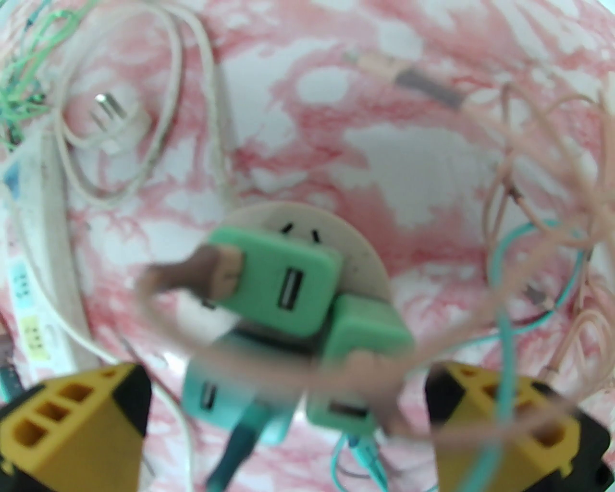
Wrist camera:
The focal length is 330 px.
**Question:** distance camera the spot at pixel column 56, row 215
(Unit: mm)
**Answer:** approximately 186 mm

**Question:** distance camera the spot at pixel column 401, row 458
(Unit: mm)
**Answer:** approximately 150 mm

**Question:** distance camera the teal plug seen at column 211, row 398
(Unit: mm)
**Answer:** approximately 95 mm

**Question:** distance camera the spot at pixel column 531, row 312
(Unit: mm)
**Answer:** approximately 138 mm

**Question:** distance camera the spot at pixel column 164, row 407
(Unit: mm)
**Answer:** approximately 181 mm

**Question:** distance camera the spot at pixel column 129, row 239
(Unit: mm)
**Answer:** approximately 186 mm

